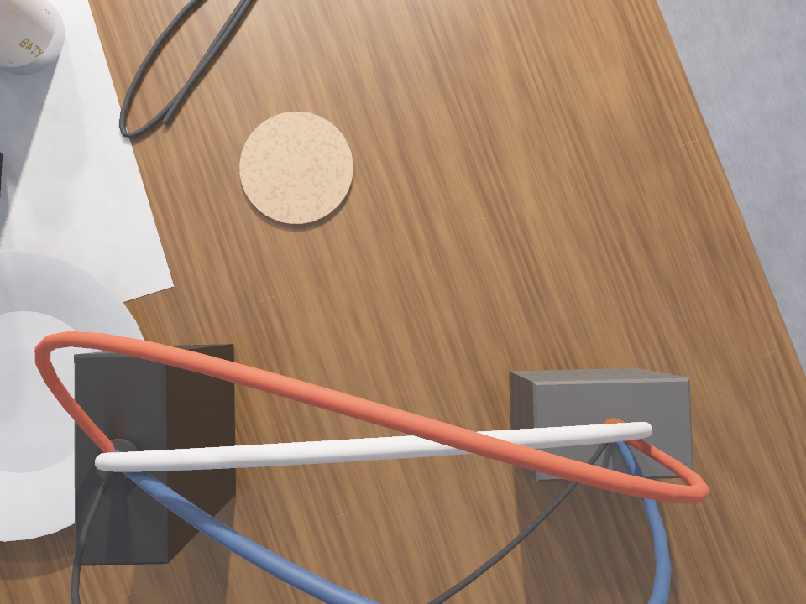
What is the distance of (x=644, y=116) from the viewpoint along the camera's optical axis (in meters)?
0.484

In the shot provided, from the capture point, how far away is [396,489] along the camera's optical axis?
0.473m

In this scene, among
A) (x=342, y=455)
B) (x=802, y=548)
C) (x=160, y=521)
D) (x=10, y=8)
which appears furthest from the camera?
(x=802, y=548)

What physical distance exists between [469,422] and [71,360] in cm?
32.5

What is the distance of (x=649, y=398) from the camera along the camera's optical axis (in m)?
0.385

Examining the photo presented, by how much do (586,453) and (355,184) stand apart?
10.67 inches

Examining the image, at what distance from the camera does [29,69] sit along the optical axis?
477 mm

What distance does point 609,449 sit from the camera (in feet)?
1.261

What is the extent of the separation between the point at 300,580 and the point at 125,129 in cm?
41.9

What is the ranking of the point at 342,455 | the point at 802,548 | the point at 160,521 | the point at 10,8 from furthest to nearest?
1. the point at 802,548
2. the point at 10,8
3. the point at 160,521
4. the point at 342,455

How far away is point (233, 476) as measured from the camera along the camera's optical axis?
0.466 meters

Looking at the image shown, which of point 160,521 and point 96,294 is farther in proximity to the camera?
point 96,294

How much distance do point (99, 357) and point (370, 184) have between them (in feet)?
0.802

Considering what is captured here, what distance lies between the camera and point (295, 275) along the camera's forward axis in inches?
18.86

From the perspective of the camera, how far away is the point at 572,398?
385 millimetres

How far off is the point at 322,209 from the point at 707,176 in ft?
1.042

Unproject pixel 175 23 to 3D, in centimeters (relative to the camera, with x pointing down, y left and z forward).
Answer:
(-23.0, 18.7, 48.2)

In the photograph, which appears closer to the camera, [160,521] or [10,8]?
[160,521]

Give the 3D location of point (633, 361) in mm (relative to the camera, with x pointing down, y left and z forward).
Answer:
(49, -188, 476)

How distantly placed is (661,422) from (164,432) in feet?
1.019

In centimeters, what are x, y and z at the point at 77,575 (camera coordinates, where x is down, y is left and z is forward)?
(12.8, 15.3, 27.5)

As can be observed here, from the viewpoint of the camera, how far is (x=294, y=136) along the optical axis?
479 millimetres
